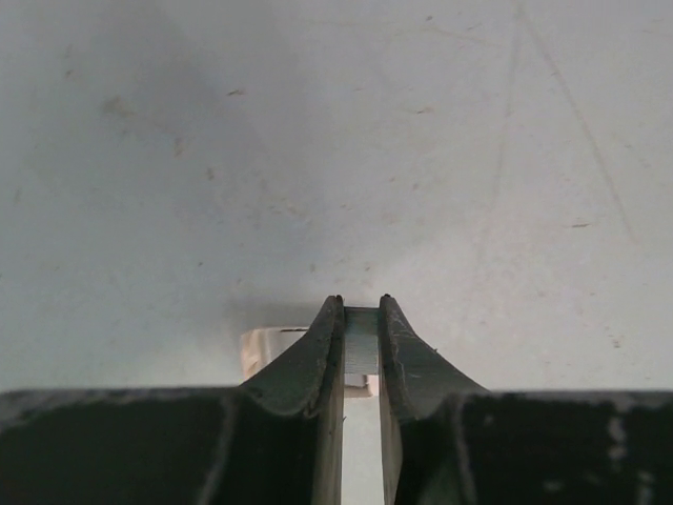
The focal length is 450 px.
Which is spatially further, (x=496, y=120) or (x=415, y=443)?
(x=496, y=120)

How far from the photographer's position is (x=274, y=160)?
0.205 m

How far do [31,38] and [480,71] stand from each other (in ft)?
0.649

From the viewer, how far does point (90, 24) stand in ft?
0.670

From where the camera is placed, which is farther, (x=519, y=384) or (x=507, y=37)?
(x=519, y=384)

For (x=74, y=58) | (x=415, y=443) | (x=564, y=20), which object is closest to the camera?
(x=415, y=443)

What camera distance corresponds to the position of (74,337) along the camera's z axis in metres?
0.230

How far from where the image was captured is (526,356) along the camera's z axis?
207 mm

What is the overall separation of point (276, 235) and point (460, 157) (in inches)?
3.55

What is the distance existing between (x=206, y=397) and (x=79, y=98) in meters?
0.220

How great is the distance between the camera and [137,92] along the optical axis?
0.207 metres

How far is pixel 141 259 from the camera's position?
0.220 meters

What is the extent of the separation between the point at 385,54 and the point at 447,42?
0.027m

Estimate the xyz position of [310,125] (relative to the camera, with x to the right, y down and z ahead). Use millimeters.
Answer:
(-11, -56, 201)

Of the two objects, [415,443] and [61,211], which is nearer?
[415,443]

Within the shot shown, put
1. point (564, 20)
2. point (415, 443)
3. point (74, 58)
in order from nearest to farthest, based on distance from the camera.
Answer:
point (415, 443)
point (564, 20)
point (74, 58)

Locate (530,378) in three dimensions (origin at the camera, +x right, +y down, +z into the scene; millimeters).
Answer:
(93, 60, 209)

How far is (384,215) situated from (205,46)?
0.351 feet

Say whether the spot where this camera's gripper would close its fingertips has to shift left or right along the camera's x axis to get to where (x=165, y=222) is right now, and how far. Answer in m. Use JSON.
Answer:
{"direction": "left", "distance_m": 0.088}

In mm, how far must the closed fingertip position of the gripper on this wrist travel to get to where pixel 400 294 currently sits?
63

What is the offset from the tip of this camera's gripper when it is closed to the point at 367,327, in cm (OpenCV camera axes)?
(0.5, 1.5, 5.2)

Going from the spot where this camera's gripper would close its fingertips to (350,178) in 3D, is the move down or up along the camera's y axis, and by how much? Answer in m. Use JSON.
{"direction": "up", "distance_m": 0.051}

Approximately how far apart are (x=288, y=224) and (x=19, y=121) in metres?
0.131

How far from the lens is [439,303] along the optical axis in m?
0.208

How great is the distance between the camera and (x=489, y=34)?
186 millimetres

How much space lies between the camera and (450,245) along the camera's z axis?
0.203m

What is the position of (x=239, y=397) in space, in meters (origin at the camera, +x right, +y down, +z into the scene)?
(-0.007, 0.011, 0.035)
